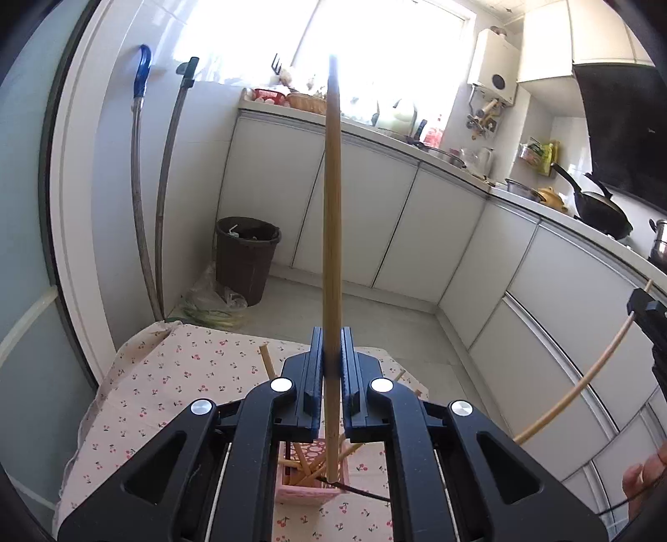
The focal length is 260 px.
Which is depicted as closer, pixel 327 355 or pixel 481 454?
pixel 481 454

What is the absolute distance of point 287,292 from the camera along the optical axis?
1169 mm

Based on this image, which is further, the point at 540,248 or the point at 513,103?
the point at 513,103

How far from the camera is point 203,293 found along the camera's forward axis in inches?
34.83

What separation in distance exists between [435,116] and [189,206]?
1572 mm

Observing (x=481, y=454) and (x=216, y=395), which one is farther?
(x=216, y=395)

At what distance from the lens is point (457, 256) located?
1198 mm

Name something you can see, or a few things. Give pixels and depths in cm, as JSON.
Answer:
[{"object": "upright chopstick", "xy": [334, 234], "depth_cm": 9.2}, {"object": "pink basket", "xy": [311, 490], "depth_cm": 19.0}]

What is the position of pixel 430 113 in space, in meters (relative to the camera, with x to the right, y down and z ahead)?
(0.646, -1.069, 1.399)

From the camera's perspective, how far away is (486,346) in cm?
88.6

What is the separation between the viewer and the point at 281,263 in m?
1.193

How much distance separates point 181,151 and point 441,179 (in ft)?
3.356

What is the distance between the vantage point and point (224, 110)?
742 millimetres

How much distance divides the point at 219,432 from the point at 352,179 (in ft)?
3.498

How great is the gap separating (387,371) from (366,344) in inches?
19.90

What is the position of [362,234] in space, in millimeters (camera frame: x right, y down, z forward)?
(130, -170, 1138)

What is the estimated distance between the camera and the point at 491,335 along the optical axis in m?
0.876

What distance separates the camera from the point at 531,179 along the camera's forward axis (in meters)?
1.200
